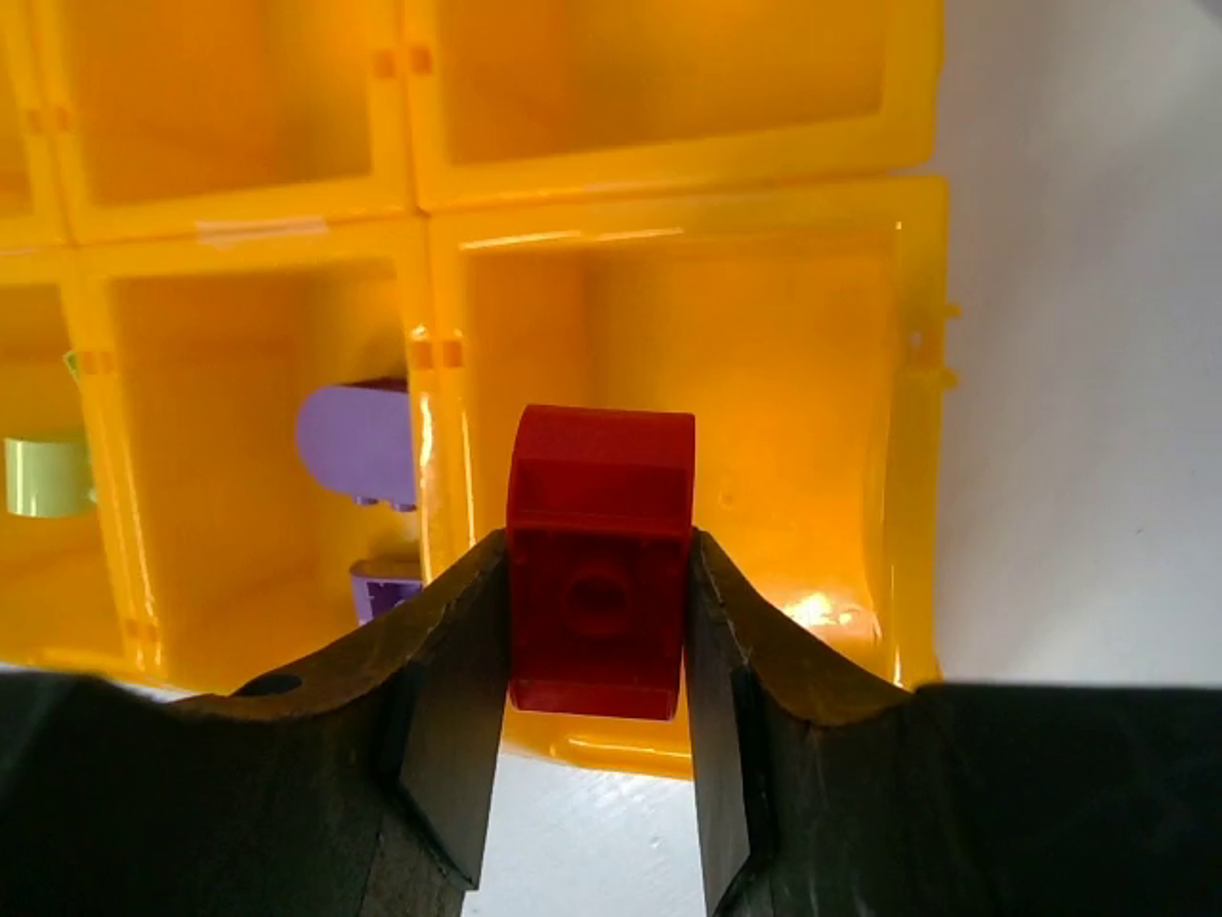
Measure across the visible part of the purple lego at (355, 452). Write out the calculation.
True size ≈ 4.1 cm
Endpoints: (350, 385), (359, 503)
Apparent size = √((359 - 350)² + (503 - 385)²) = 118 px
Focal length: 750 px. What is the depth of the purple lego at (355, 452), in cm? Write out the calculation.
Depth = focal length × true size / apparent size = 750 × 4.1 / 118 = 26.1 cm
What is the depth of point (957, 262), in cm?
21.8
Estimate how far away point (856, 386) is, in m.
0.23
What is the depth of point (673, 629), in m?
0.14
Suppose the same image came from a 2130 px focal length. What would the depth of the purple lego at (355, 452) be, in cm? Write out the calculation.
Depth = focal length × true size / apparent size = 2130 × 4.1 / 118 = 74.0 cm
